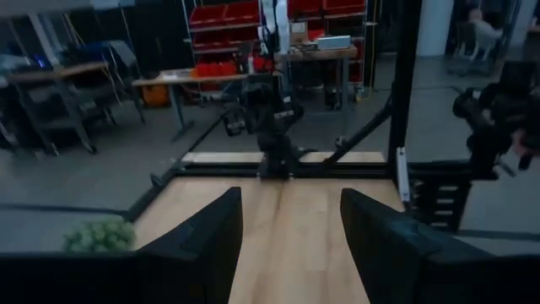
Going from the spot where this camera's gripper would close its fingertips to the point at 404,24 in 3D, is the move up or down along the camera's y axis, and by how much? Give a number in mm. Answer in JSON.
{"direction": "up", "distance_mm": 326}

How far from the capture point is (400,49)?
0.66m

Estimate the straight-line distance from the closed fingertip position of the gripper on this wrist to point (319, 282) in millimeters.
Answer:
494

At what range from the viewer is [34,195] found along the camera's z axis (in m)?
2.65

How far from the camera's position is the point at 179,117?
3.81 meters

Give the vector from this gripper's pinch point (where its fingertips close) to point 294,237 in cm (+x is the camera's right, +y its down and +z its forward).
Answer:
(4.3, 17.9, 54.3)

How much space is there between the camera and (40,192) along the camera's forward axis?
8.801 feet

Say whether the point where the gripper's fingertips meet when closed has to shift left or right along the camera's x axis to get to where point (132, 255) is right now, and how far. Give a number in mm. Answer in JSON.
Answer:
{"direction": "left", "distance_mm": 28}

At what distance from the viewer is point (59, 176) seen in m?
2.96

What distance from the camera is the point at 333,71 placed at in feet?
11.30

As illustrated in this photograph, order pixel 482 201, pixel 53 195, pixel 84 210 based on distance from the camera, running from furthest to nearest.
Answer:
1. pixel 53 195
2. pixel 84 210
3. pixel 482 201

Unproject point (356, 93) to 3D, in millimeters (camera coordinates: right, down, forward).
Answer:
(1363, -989, 4395)

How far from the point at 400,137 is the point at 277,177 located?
1.278 ft

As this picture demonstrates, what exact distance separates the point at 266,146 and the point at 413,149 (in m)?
2.38

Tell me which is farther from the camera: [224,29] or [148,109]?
[148,109]

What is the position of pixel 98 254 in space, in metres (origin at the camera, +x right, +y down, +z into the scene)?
(-0.023, 0.013, 0.035)

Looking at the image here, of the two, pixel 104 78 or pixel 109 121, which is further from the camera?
pixel 109 121

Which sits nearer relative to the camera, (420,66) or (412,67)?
(412,67)

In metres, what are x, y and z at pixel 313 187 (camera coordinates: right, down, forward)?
(0.126, 0.101, 0.832)

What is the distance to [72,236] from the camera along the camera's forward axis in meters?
0.53

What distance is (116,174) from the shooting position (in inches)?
113.00

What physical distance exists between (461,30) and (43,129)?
7.00 meters

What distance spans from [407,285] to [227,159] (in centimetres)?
99.0

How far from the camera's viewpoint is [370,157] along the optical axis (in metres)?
0.95

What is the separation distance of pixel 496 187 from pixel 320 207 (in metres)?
2.16

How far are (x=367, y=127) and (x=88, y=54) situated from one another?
413.1 centimetres

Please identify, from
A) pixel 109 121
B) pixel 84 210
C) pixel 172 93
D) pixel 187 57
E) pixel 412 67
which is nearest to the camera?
pixel 412 67
